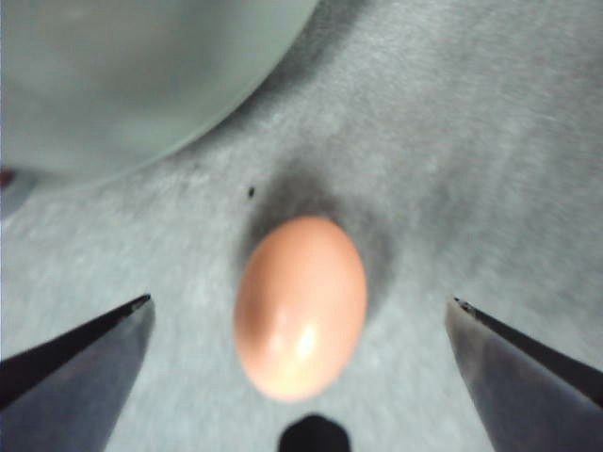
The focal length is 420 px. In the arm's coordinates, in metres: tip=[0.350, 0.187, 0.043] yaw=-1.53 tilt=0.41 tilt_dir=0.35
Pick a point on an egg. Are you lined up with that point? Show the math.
Egg: at (299, 307)
Where the gripper would land: (308, 306)
Error right in the picture ≈ -0.002 m
Error up in the picture ≈ 0.001 m
Picture right, in the arm's axes = (cos(yaw), sin(yaw)) = (cos(-1.53), sin(-1.53)) = (0.041, -0.999)
Picture up, in the arm's axes = (-sin(yaw), cos(yaw)) = (0.999, 0.041)
Move = error right · picture right + error up · picture up = -0.002 · (0.041, -0.999) + 0.001 · (0.999, 0.041) = (0.001, 0.002) m
Target = tip + move = (0.350, 0.187) + (0.001, 0.002) = (0.351, 0.189) m
Length of the move = √(0.001² + 0.002²) = 0.002 m
Lined up (within 0.02 m)? 0.002 < 0.02, so yes
